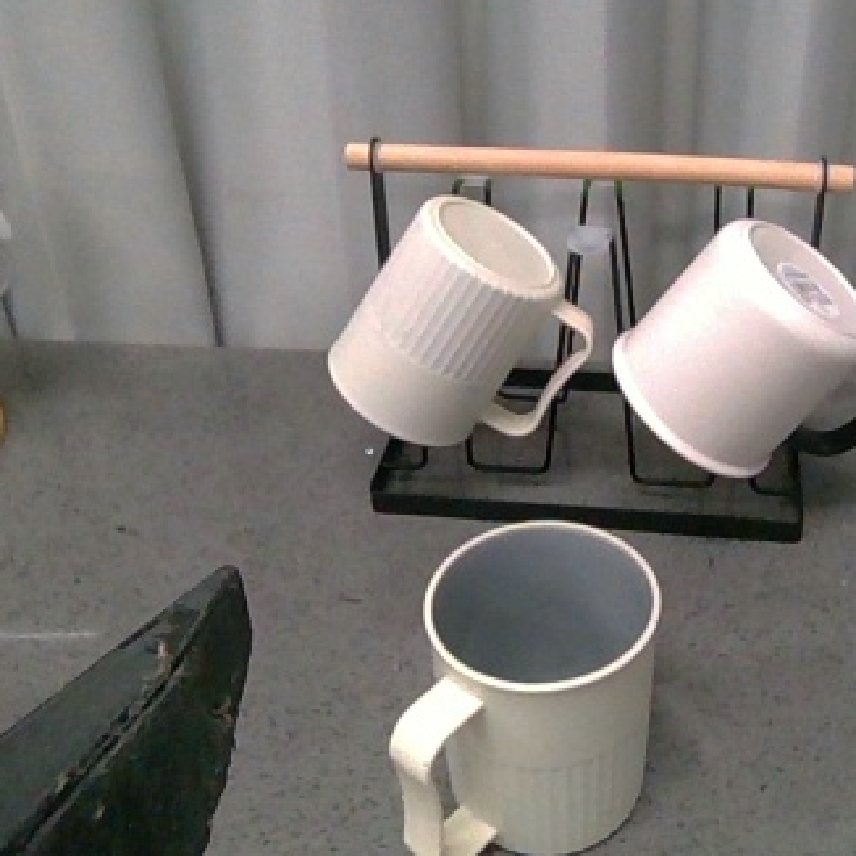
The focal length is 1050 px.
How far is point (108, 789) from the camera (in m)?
0.074
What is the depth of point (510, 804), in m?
0.366
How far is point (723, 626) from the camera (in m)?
0.485
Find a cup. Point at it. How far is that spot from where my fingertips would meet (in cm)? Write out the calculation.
Where the fingertips would meet: pixel (655, 594), depth: about 10.0 cm
Cup: pixel (539, 610), depth: about 42.0 cm
Ahead = object depth - fingertip depth = 42.0 - 10.0 = 32.0 cm
Right of the fingertips: about -2.2 cm
Down from the fingertips: about 7.8 cm
Total distance = sqrt(ahead^2 + right^2 + down^2) = sqrt(32.0^2 + (-2.2)^2 + 7.8^2) = 33.0 cm
